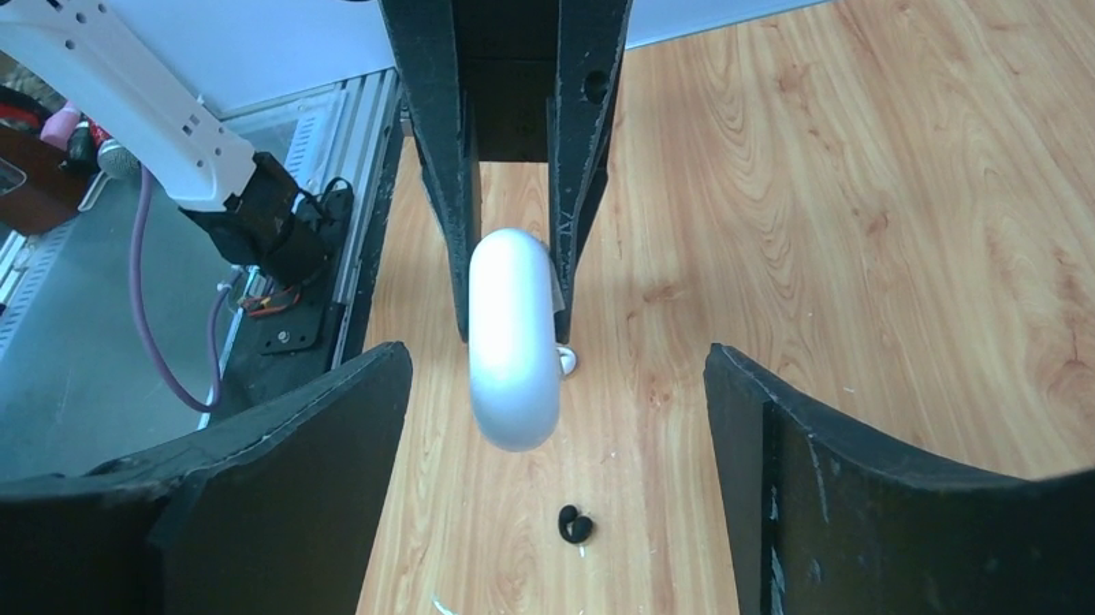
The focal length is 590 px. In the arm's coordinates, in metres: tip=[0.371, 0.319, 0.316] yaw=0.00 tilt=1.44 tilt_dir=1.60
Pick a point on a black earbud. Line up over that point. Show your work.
Black earbud: pixel (577, 525)
Going straight down, the gripper lands at: (552, 363)
Error right in the image: about -0.062 m (as if seen from straight overhead; perspective puts the point's pixel right of the landing spot)
Error up in the image: about 0.015 m (as if seen from straight overhead; perspective puts the point's pixel below the landing spot)
Image right, in the arm's axes = (cos(yaw), sin(yaw)) = (cos(0.00), sin(0.00)) = (1.000, 0.000)
Image up, in the arm's axes = (-sin(yaw), cos(yaw)) = (0.000, 1.000)
Move = error right * image right + error up * image up = -0.062 * (1.000, 0.000) + 0.015 * (0.000, 1.000) = (-0.062, 0.015) m
Target = tip + move = (0.371, 0.319) + (-0.062, 0.015) = (0.309, 0.334) m
Length of the move = sqrt((-0.062)^2 + 0.015^2) = 0.064 m
Lined up before moving (within 0.02 m)? 0.064 >= 0.02, so no
